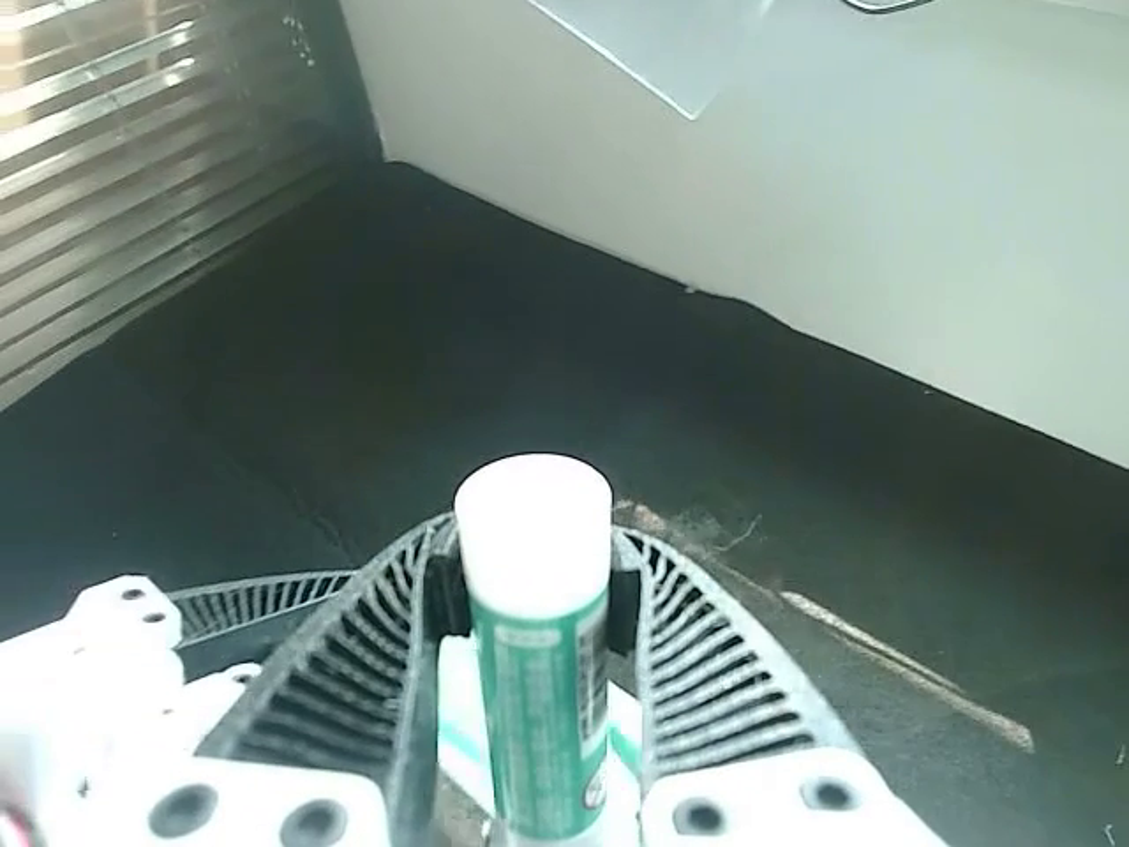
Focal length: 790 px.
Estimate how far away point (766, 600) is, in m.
0.43
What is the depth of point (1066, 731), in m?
0.37
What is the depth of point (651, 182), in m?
0.56
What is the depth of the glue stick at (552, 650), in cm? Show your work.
True span: about 2.0 cm
Edges: (478, 650), (604, 650)
Apparent span = 604 - 478 = 126 px
Depth = focal length * true span / apparent span = 790 * 2.0 / 126 = 12.5 cm
